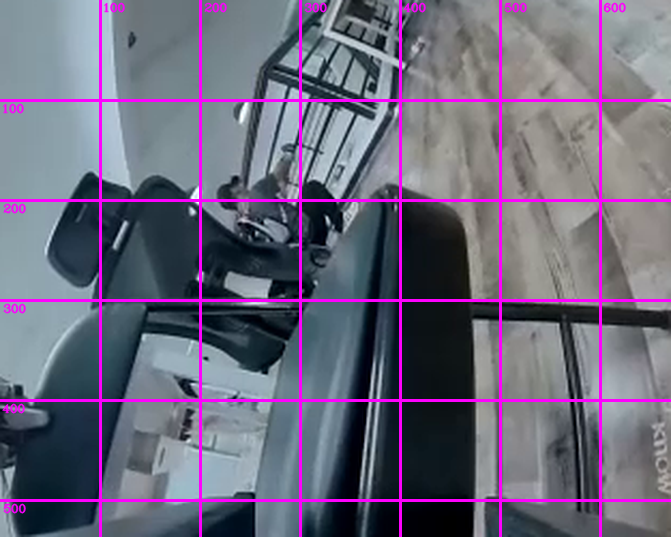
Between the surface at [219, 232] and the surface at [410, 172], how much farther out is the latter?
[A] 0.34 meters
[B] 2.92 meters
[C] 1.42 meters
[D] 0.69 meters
A
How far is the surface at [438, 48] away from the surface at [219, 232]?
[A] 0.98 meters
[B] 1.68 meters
B
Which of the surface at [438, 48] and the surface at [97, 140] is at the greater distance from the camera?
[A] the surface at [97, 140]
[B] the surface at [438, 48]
A
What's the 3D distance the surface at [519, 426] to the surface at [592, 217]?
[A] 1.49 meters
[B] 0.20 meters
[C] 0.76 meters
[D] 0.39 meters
D
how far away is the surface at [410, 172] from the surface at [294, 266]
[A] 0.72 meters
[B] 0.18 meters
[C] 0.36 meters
A
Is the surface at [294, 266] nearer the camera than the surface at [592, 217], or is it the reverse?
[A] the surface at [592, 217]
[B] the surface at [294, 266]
A
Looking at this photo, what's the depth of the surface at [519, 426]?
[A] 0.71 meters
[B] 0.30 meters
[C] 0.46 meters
C
